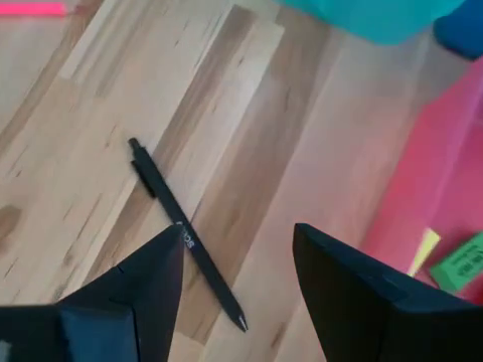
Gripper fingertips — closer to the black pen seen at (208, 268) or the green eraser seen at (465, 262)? The nearer one: the black pen.
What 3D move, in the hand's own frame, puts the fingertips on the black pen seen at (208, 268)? It's 0.5 inches left, 2.8 inches down and 3.2 inches forward in the gripper's frame.
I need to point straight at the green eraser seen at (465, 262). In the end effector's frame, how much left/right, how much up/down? It's 6.3 inches right and 2.8 inches down.
